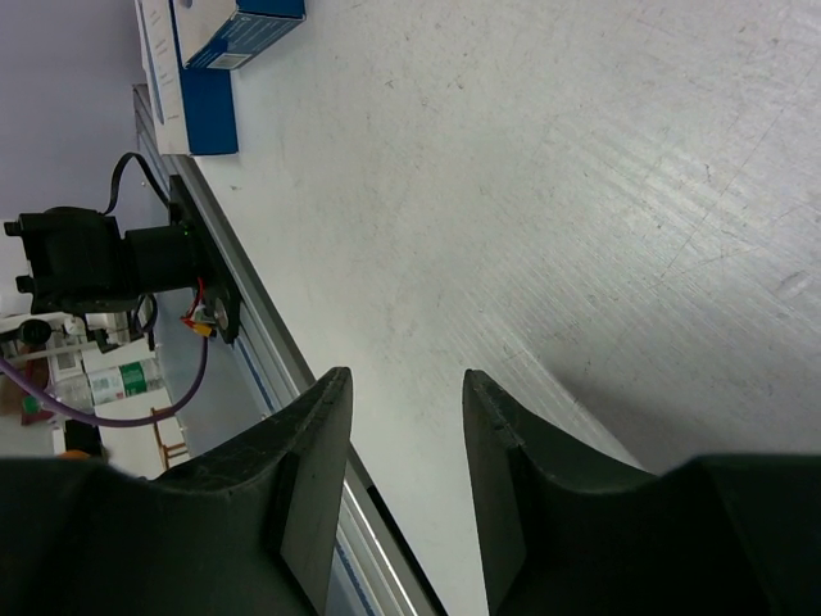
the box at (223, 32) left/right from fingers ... Left: 0.090 meters.
